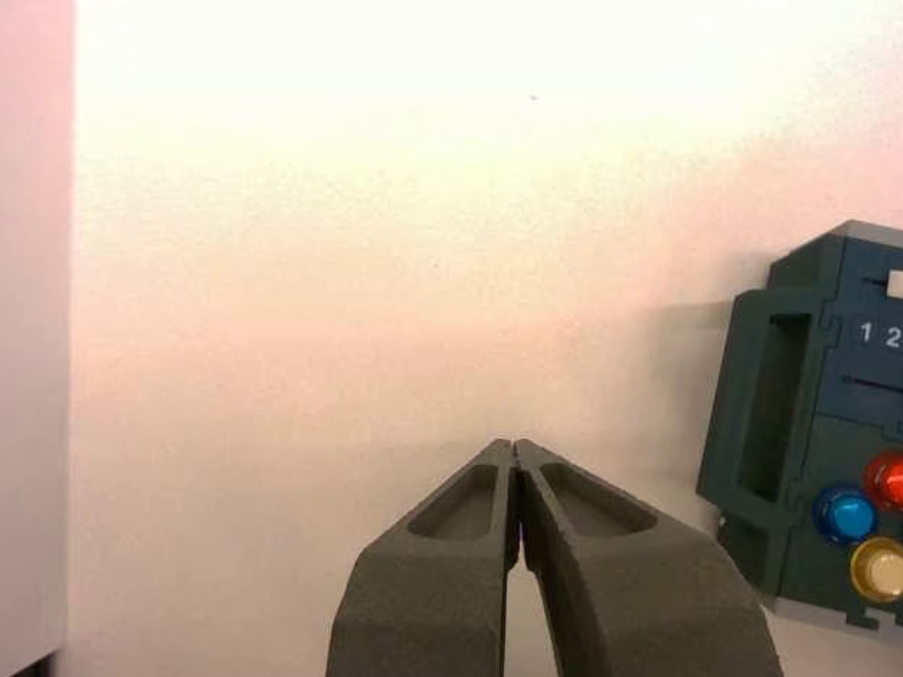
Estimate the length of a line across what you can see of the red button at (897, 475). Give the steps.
Physical span ~ 3.1 cm
Endpoints: (897, 451), (897, 510)
Span in the image = 510 - 451 = 59 px
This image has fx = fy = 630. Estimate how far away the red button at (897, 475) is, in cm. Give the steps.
Depth = focal length * physical span / span in the image = 630 * 3.1 / 59 = 33.1 cm
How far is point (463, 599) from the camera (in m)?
0.07
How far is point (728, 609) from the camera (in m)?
0.07
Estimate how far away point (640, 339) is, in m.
0.43
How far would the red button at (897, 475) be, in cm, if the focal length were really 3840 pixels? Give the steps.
Depth = focal length * physical span / span in the image = 3840 * 3.1 / 59 = 201.8 cm
